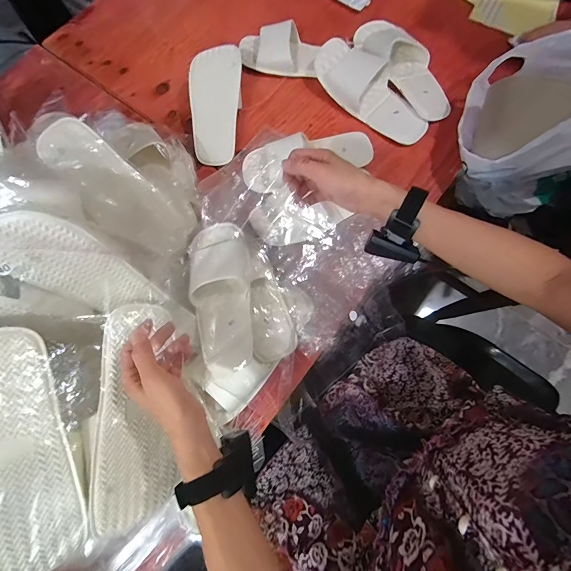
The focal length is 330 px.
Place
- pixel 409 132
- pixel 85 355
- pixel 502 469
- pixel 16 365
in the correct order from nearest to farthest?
pixel 502 469
pixel 16 365
pixel 85 355
pixel 409 132

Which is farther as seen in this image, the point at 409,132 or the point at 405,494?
the point at 409,132

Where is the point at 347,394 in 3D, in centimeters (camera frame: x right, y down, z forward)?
(10.0, 17.5, 53.8)

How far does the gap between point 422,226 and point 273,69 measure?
54.3 centimetres

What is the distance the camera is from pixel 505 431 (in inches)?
11.39

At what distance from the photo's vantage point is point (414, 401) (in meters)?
0.508

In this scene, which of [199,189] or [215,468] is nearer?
[215,468]

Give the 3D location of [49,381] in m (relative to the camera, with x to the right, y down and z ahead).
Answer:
(-0.264, 0.107, 0.373)

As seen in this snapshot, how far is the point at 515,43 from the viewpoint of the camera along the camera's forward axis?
75.7cm

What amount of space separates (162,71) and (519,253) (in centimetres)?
77.4

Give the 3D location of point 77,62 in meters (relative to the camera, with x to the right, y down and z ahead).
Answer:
(-0.473, -0.507, 0.758)

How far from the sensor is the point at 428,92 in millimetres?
696

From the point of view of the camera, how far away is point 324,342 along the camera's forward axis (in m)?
0.559

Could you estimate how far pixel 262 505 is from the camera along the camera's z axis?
51.8 cm

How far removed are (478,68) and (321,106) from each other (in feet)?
1.229

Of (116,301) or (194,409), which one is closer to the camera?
(194,409)

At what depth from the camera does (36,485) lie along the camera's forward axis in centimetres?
35.0

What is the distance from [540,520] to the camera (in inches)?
8.01

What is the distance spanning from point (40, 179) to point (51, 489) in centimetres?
38.1

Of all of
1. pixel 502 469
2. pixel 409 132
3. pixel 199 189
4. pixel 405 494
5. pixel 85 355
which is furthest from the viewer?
pixel 409 132

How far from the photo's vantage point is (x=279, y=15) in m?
0.797

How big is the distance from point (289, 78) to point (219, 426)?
71.8 cm

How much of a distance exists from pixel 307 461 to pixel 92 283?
1.304ft
